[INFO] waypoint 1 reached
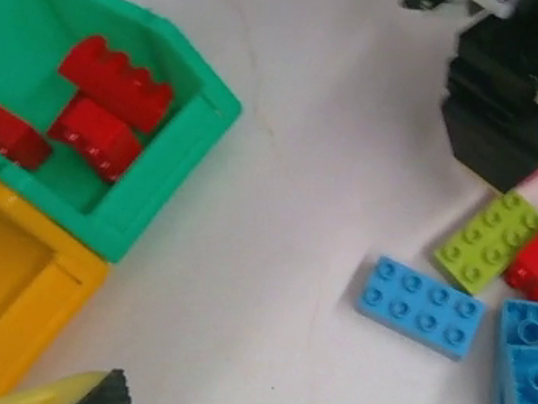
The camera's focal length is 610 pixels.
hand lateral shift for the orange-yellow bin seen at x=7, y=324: left: 17.7 cm
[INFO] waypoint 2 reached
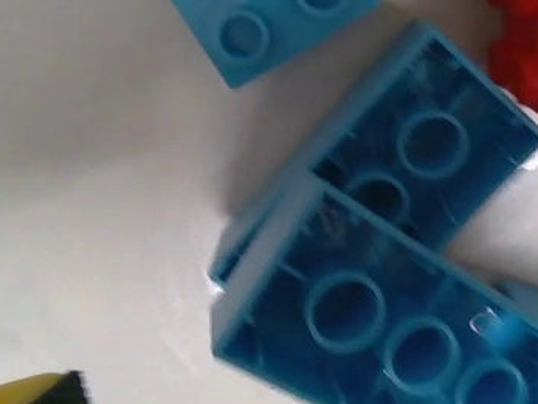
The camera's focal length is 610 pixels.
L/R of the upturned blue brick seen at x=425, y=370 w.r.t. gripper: right
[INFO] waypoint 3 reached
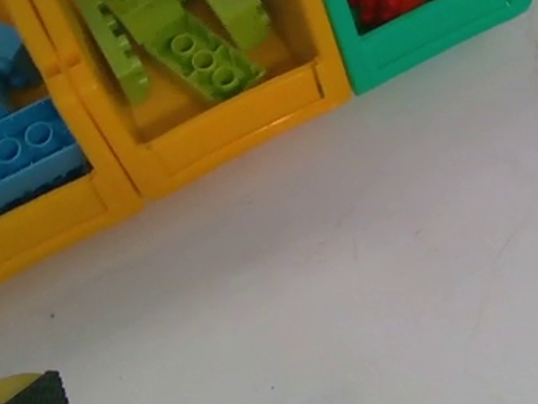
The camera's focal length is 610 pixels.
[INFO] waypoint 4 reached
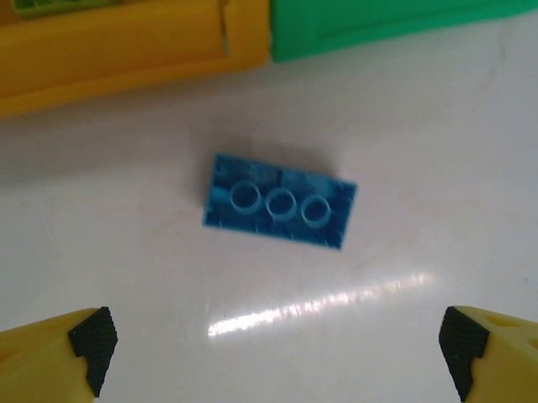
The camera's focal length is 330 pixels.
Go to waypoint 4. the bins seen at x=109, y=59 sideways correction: left: 5.6 cm
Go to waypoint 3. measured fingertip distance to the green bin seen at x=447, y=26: 27.3 cm
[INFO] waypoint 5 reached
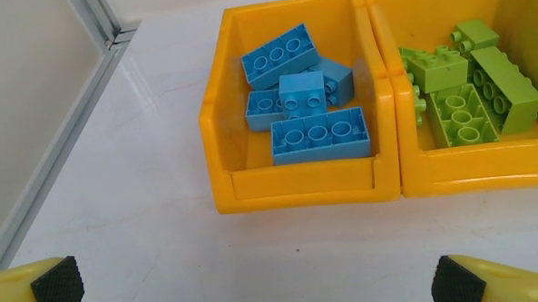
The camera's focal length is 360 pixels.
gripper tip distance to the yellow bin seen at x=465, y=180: 17.2 cm
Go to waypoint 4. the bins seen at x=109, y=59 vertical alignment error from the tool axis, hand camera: up: 6.7 cm
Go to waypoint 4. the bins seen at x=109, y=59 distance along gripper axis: 5.0 cm
